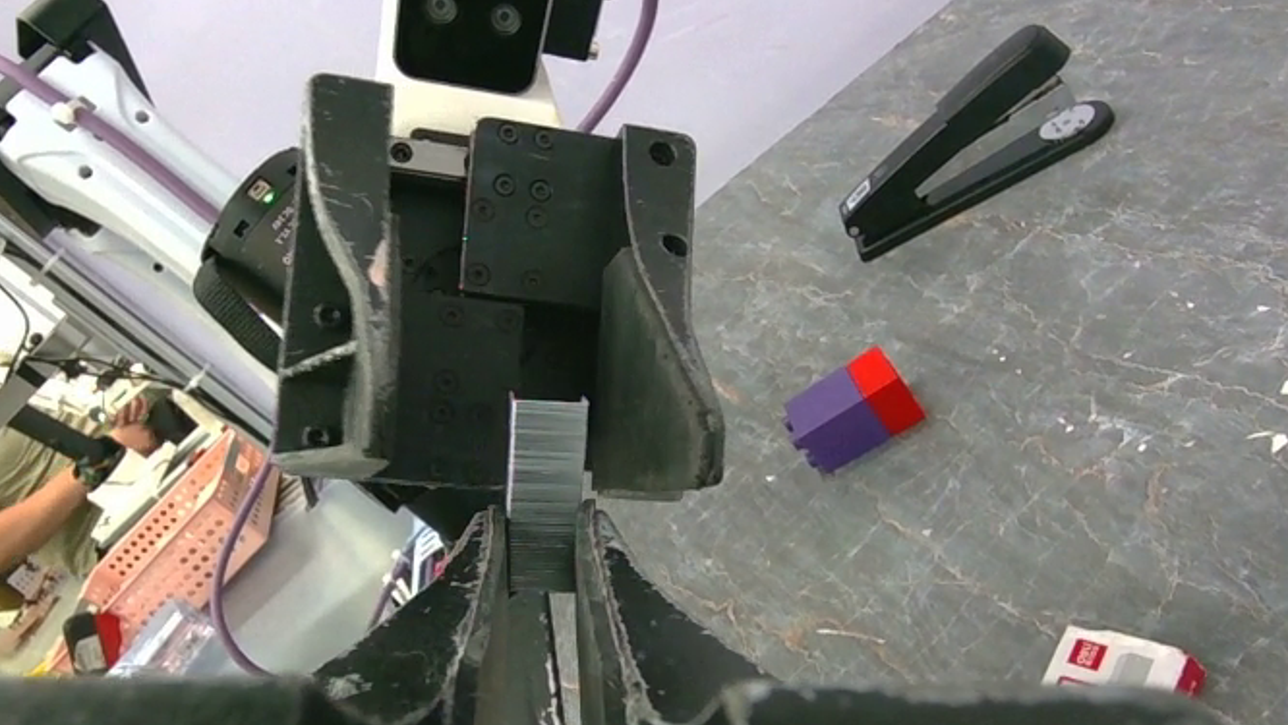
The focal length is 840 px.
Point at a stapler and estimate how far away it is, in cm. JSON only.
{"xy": [969, 153], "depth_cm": 52.8}
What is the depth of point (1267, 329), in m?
0.331
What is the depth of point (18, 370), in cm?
81.9
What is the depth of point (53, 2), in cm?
35.7
